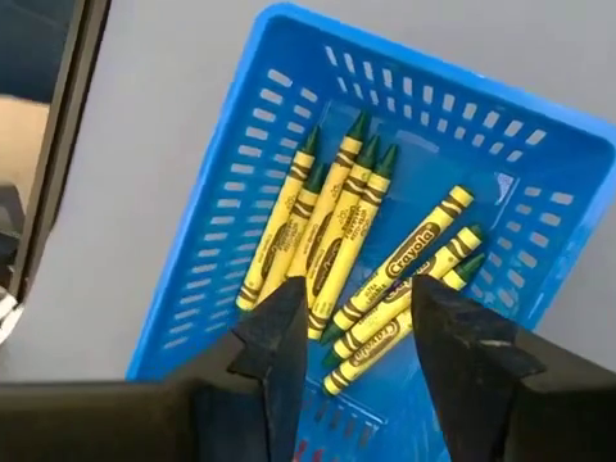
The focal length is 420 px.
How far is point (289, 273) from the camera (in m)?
0.188
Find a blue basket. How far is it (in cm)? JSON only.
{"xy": [487, 139], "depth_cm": 14.4}
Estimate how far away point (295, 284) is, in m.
0.097
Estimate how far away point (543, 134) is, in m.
0.127
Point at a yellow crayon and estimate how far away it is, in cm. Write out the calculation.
Location: (303, 158)
Opposite edges: (242, 308), (316, 127)
Span in pixels = √((316 - 242)² + (308 - 127)²) = 196 px
Physical span ≈ 8.8 cm
Depth = focal length · physical span / span in pixels = 420 · 8.8 / 196 = 18.9 cm
